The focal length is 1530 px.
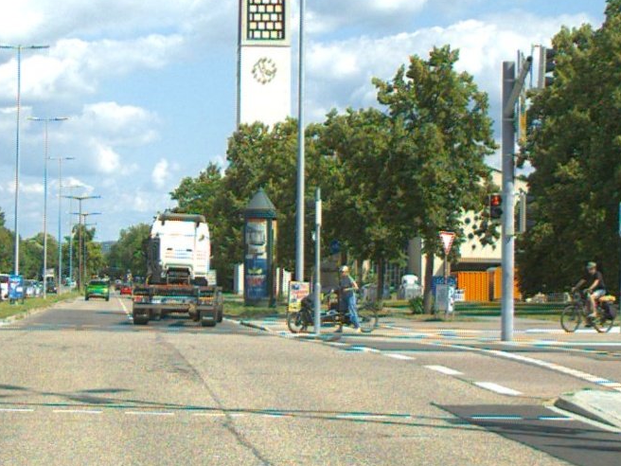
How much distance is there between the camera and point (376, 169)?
6114 cm

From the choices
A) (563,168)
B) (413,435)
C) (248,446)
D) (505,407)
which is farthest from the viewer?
(563,168)

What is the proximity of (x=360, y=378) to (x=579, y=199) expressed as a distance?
44.8m

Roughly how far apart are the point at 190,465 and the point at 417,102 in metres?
50.7

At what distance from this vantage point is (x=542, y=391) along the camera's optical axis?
18042mm

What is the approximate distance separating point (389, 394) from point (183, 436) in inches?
189

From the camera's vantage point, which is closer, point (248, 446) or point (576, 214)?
point (248, 446)

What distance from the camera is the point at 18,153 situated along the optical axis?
61410 mm

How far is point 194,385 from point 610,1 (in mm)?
49005

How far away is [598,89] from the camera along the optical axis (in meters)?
64.6

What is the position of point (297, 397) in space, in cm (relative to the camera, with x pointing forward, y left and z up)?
(1691, 15, -172)

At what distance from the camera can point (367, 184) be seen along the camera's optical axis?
60464mm

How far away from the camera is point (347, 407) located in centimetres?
1583

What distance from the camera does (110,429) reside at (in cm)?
1344

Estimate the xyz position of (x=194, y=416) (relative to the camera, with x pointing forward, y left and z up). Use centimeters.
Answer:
(1465, 110, -168)

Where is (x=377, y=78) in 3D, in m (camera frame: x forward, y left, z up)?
(60.20, -2.54, 5.71)

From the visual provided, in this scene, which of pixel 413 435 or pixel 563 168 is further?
pixel 563 168

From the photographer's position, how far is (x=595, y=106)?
71.4 metres

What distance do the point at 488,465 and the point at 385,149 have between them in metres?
48.8

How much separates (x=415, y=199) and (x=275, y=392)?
42438mm

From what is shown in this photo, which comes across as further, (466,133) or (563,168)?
(563,168)

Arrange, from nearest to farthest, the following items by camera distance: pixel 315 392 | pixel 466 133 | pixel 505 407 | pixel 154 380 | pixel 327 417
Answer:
pixel 327 417 < pixel 505 407 < pixel 315 392 < pixel 154 380 < pixel 466 133

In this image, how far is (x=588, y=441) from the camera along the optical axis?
13.4 metres
